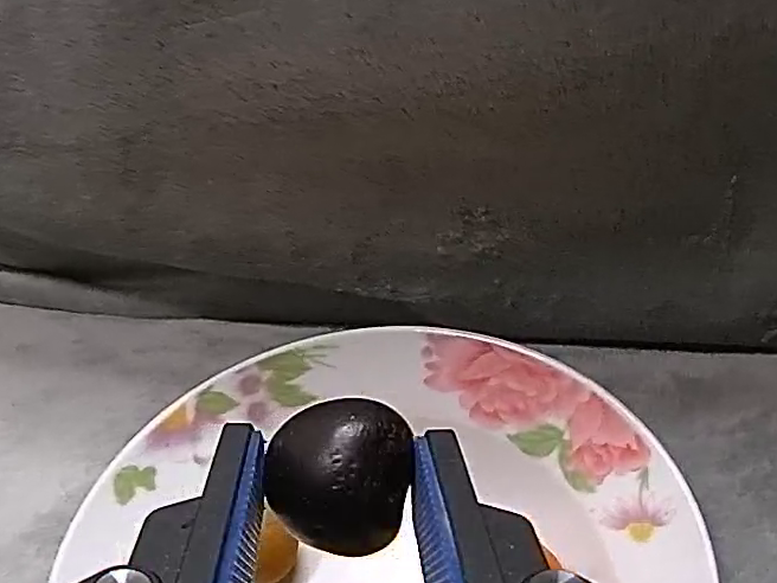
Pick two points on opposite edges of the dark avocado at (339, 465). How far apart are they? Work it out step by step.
Real span ≈ 2.6 cm
Edges: (315, 548), (359, 398)
Span in pixels = √((359 − 315)² + (548 − 398)²) = 156 px
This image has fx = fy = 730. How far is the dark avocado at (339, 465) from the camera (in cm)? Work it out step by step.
Depth = focal length × real span ÷ span in pixels = 730 × 2.6 ÷ 156 = 12.2 cm
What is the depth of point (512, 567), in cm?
8.5
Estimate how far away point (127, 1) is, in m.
0.19
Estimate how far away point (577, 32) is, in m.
0.17
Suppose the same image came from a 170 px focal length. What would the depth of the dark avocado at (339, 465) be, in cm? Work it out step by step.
Depth = focal length × real span ÷ span in pixels = 170 × 2.6 ÷ 156 = 2.8 cm
